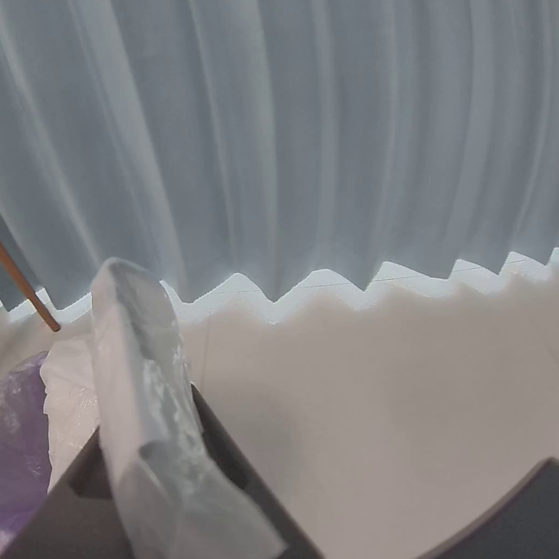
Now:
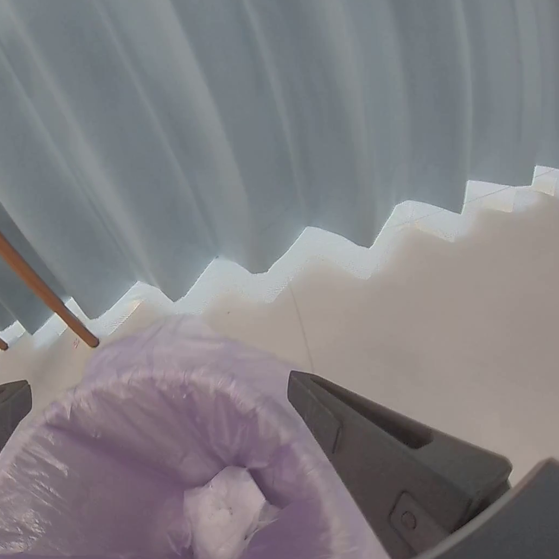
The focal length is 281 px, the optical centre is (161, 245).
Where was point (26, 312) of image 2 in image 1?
[6, 293]
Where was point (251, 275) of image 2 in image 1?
[181, 302]
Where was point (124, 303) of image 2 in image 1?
[84, 301]
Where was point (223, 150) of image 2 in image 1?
[165, 216]
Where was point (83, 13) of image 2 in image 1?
[82, 86]
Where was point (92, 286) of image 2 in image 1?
[62, 283]
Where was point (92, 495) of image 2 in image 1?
[31, 423]
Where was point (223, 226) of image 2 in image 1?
[165, 261]
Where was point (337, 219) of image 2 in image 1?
[255, 274]
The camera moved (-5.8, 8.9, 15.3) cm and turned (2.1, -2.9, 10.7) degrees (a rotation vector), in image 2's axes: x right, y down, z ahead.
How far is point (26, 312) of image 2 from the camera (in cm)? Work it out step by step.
In image 1: (6, 293)
Lens distortion: too large to triangulate
Estimated depth ≈ 63.3 cm
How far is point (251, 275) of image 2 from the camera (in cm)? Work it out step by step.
In image 1: (181, 302)
Lens distortion: small
Without the rotation = (181, 302) rotated by (-2.1, 2.9, -10.7) degrees = (207, 307)
Disparity in x = 207 - 251 = -44 px
Pixels from centre = 207 - 161 = 46 px
Depth = (focal length * move right - pixels from centre * move ahead) / disparity = (281 * (-5.8) - 46 * 15.3) / (-44) = (-1629.8 - 703.8) / (-44) = -2333.6 / (-44) = 53.0 cm
